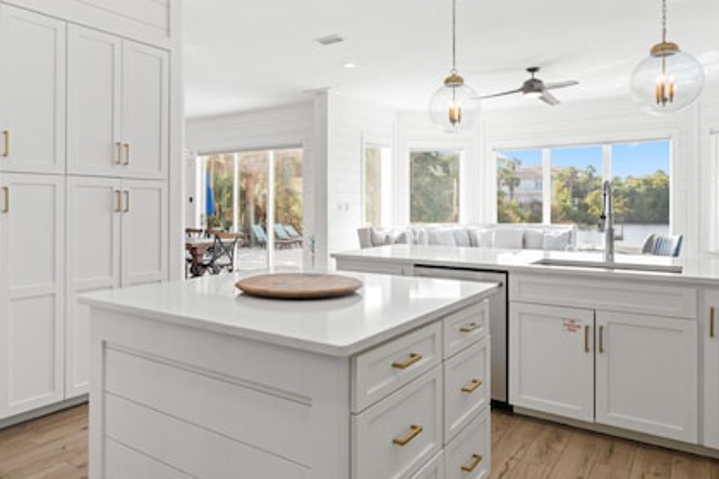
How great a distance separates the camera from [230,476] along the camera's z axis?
1.50 m

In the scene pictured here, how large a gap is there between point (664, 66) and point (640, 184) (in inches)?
208

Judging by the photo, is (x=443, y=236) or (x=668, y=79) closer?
(x=668, y=79)

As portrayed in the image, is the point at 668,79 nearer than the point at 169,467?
No

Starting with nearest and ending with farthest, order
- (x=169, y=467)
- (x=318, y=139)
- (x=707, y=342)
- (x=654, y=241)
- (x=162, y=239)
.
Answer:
1. (x=169, y=467)
2. (x=707, y=342)
3. (x=162, y=239)
4. (x=654, y=241)
5. (x=318, y=139)

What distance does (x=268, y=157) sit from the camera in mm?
8389

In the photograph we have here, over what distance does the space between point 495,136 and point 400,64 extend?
3219mm

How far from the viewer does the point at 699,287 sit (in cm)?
256

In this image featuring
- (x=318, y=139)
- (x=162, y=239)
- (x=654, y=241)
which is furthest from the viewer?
(x=318, y=139)

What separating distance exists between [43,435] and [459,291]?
217 cm

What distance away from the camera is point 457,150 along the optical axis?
28.5ft

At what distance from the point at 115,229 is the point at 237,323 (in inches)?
78.3

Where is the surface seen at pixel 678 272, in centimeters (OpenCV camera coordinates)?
(151, 14, 271)

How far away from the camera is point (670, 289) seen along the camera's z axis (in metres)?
2.61

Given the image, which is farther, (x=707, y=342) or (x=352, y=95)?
(x=352, y=95)

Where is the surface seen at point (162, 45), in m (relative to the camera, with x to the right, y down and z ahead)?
(-1.26, -1.24, 3.22)

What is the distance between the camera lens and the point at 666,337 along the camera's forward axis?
263 cm

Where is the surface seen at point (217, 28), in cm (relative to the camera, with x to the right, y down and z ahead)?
(-125, -184, 444)

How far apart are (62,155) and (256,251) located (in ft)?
19.9

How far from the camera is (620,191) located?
7.87 metres

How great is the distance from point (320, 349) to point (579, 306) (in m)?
1.96

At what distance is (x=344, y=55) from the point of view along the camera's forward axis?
17.8 feet

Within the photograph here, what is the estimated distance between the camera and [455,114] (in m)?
3.73
